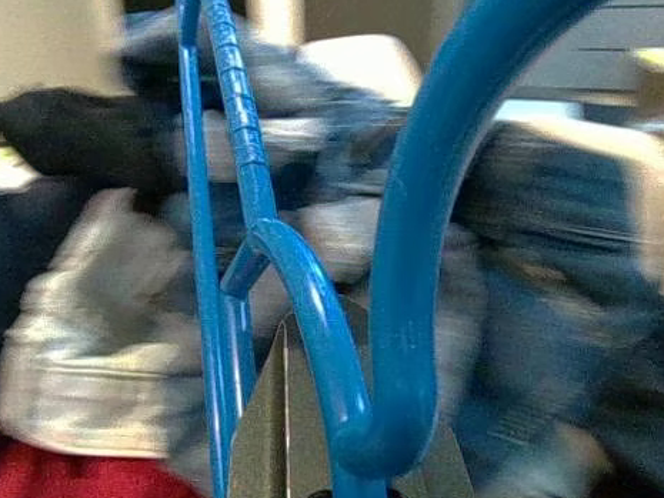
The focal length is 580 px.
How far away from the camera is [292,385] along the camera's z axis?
80mm

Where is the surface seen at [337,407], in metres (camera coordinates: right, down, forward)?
(0.001, 0.018, 0.066)

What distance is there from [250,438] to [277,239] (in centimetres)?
3.2

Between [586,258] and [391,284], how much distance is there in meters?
0.234

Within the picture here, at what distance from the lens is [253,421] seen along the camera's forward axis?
0.078 metres

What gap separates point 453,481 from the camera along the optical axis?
0.073 metres

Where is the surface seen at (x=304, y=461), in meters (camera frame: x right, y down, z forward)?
(-0.003, 0.025, 0.070)

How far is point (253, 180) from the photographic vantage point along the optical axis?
12.0 cm

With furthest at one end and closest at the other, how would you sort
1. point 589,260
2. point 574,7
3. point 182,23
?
1. point 589,260
2. point 182,23
3. point 574,7

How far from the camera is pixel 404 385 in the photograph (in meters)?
0.059

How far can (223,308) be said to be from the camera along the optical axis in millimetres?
138

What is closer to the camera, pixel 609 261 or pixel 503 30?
pixel 503 30

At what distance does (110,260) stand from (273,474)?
246 millimetres

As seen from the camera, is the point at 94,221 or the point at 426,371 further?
the point at 94,221

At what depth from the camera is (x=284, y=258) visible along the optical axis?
0.088 meters

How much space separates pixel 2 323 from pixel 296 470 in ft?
0.932

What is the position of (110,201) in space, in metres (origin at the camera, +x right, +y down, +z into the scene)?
(-0.122, -0.026, 0.311)

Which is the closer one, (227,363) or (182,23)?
(227,363)

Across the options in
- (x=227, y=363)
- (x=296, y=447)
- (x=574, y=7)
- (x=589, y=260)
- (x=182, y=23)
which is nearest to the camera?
(x=574, y=7)

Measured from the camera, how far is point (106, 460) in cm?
29.0

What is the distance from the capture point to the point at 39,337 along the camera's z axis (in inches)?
11.22

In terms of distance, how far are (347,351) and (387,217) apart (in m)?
0.019
